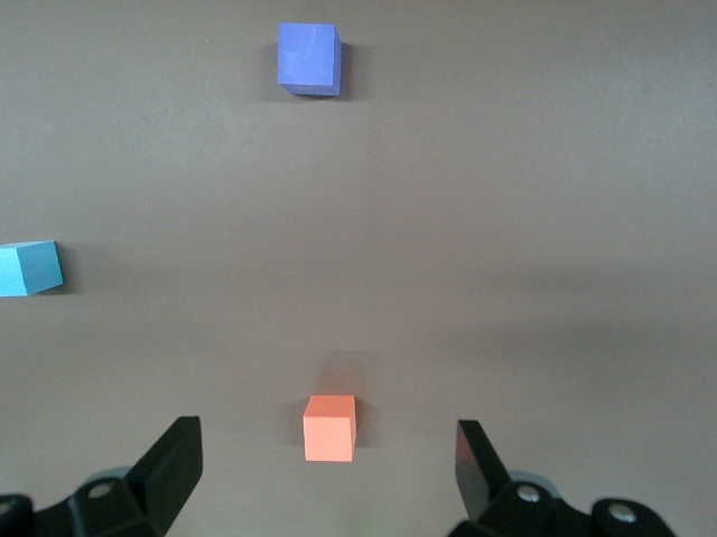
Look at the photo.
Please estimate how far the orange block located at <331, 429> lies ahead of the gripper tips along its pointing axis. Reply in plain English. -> Projected onto the approach axis, the distance from the fingertips to the orange block located at <331, 429> comes to 36.5 centimeters.
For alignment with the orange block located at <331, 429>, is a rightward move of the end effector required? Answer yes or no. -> no
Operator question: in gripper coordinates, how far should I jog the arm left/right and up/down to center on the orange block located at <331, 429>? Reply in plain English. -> To line the gripper up with the orange block located at <331, 429> in its own frame, it should move 2.4 centimeters left and 18.5 centimeters down.
